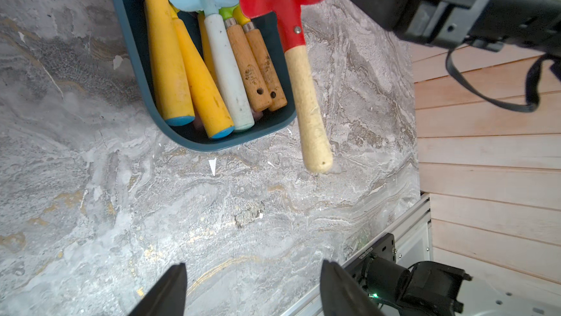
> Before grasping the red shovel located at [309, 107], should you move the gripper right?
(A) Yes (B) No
(A) Yes
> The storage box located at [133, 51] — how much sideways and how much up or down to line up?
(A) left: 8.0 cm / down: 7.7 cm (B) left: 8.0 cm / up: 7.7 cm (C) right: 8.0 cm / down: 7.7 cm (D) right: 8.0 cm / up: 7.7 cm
(B) left: 8.0 cm / up: 7.7 cm
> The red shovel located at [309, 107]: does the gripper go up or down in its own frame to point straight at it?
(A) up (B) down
(A) up
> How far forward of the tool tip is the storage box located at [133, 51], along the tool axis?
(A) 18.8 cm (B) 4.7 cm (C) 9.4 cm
(C) 9.4 cm
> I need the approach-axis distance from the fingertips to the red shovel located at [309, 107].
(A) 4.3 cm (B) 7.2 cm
(B) 7.2 cm
